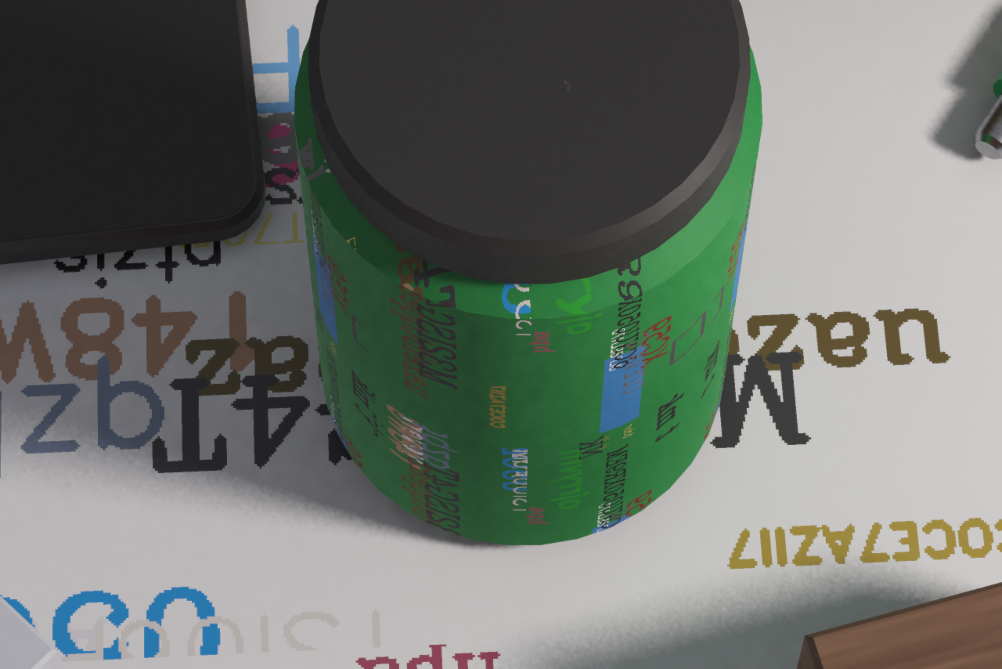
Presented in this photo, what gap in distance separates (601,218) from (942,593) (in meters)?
0.153

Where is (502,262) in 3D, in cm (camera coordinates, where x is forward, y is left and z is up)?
(59.3, 0.0, 1.2)

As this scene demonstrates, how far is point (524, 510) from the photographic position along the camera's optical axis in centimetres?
68.7

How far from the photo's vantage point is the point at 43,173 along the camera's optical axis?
73.5cm

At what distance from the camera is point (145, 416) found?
0.722 metres

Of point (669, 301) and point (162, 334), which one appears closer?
point (669, 301)

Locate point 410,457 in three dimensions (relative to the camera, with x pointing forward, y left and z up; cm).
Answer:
(67.8, 1.7, -2.3)

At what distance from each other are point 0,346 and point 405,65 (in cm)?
16.0

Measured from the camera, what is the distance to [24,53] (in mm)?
746

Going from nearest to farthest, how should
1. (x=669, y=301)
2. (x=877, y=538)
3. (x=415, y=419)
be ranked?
(x=669, y=301), (x=415, y=419), (x=877, y=538)

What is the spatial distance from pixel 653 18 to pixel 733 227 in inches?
1.62

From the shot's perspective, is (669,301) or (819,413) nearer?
(669,301)

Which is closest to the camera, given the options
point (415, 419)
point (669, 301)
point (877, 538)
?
point (669, 301)

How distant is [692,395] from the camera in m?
0.674

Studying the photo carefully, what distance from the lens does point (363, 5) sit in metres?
0.607

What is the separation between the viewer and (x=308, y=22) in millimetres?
759

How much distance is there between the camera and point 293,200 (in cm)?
74.2

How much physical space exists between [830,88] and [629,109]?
0.162 metres

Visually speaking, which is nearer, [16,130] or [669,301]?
[669,301]

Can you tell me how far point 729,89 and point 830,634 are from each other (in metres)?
0.112

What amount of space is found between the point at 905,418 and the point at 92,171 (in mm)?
174

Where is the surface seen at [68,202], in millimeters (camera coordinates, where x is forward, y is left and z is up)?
(732, 89, 27)

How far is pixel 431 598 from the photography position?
706 millimetres
